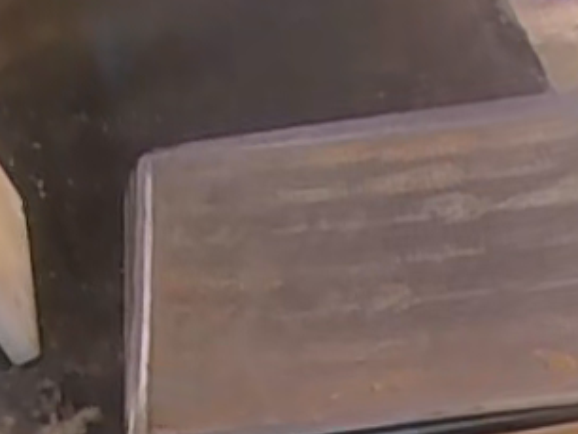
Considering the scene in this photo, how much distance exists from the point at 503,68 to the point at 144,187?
35.2cm

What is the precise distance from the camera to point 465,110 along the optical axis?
2.947ft

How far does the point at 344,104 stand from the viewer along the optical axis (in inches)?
38.88

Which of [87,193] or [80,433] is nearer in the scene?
[80,433]

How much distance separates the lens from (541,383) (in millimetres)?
619

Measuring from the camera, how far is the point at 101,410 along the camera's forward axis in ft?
2.234

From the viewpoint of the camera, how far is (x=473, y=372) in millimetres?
635

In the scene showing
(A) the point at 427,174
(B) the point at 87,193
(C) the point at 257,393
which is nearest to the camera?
(C) the point at 257,393

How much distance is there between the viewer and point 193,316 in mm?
700

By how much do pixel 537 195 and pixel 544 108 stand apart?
12.1 centimetres

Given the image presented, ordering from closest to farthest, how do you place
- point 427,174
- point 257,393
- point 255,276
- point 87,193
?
point 257,393, point 255,276, point 427,174, point 87,193

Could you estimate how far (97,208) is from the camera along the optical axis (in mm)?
890

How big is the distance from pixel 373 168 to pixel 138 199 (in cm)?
18.7

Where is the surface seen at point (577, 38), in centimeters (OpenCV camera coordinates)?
(72.4, -45.0, 267.6)

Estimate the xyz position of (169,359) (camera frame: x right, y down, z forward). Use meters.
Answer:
(-0.076, 0.090, 0.666)

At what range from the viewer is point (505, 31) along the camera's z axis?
40.47 inches

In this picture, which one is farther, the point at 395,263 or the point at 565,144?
the point at 565,144

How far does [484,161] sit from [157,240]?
0.261 metres

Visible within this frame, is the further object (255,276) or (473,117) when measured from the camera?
(473,117)

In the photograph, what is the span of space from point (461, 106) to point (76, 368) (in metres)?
0.400

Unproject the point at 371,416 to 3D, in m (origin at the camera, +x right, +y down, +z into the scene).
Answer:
(0.047, 0.115, 0.612)

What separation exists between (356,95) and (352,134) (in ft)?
0.395

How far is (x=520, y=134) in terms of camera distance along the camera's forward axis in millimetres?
848
